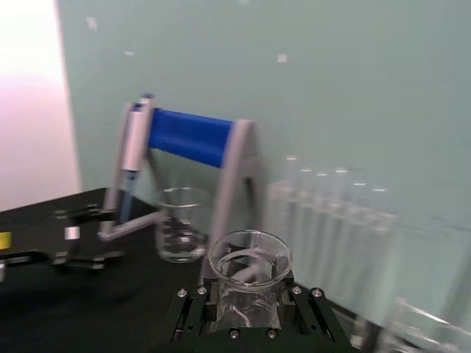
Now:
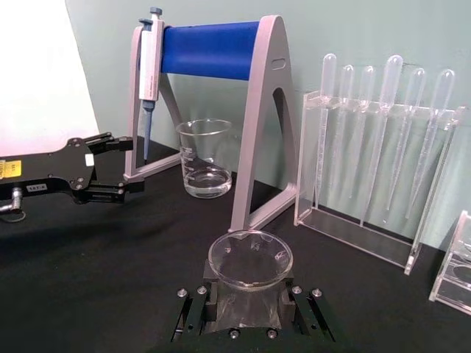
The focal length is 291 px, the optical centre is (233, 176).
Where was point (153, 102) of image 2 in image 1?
[137, 172]
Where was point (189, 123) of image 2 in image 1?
[168, 190]
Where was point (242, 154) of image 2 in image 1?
[214, 233]
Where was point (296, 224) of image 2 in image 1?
hidden
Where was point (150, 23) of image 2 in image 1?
[142, 105]
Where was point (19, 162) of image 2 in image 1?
[8, 234]
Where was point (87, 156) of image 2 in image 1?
[71, 228]
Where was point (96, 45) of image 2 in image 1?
[89, 100]
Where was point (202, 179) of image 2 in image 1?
[177, 243]
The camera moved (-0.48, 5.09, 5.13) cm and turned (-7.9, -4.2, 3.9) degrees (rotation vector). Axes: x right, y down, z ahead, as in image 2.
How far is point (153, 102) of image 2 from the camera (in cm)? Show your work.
In image 1: (137, 172)
Lens distortion: small
With the camera's turn undone = (137, 172) rotated by (7.9, 4.2, -3.9) degrees = (158, 138)
Parallax in y = 138 - 102 = 36 px
Pixels from centre = 138 - 176 = -38 px
Depth = (focal length * move down - pixels from centre * move ahead) / parallax = (291 * 5.09 - (-38) * 5.13) / 36 = (1481.19 - (-194.94)) / 36 = 1676.13 / 36 = 46.6 cm
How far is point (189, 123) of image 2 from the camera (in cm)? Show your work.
In image 1: (168, 190)
Lens distortion: small
With the camera's turn undone = (168, 190) rotated by (7.9, 4.2, -3.9) degrees = (190, 154)
Parallax in y = 154 - 123 = 31 px
Pixels from centre = 154 - 176 = -22 px
Depth = (focal length * move down - pixels from centre * move ahead) / parallax = (291 * 5.09 - (-22) * 5.13) / 31 = (1481.19 - (-112.86)) / 31 = 1594.05 / 31 = 51.4 cm
